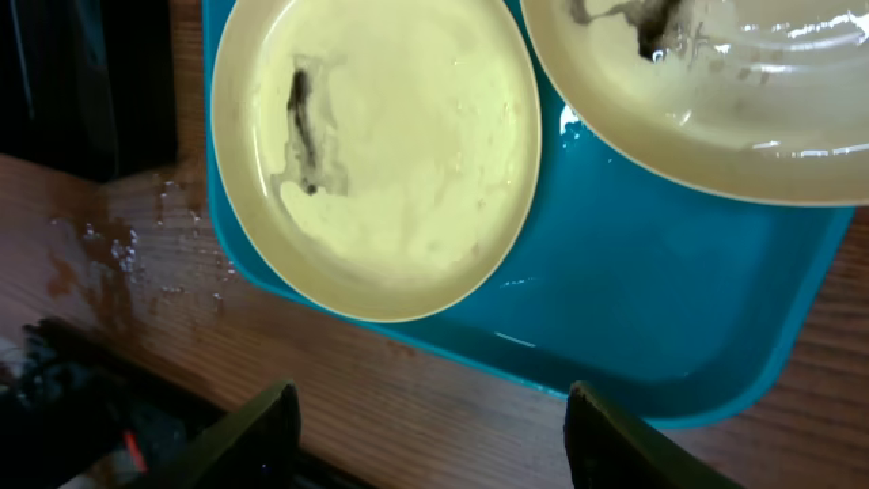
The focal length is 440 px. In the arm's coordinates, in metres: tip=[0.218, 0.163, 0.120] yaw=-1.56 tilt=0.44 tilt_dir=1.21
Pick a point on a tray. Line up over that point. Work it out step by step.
Tray: at (652, 313)
Where the gripper would land: (542, 249)
Gap right in the picture ≈ 0.050 m
Gap up in the picture ≈ -0.023 m
Picture right, in the arm's axes = (cos(yaw), sin(yaw)) = (cos(-1.56), sin(-1.56)) = (0.011, -1.000)
Picture up, in the arm's axes = (-sin(yaw), cos(yaw)) = (1.000, 0.011)
Move = gap right × picture right + gap up × picture up = 0.050 × (0.011, -1.000) + (-0.023) × (1.000, 0.011) = (-0.022, -0.050) m
Goal = tip + move = (0.218, 0.163) + (-0.022, -0.050) = (0.196, 0.113) m
Length of the move = √((-0.022)² + (-0.050)²) = 0.055 m
Lined up to begin with (within 0.02 m)? 0.055 ≥ 0.02, so no
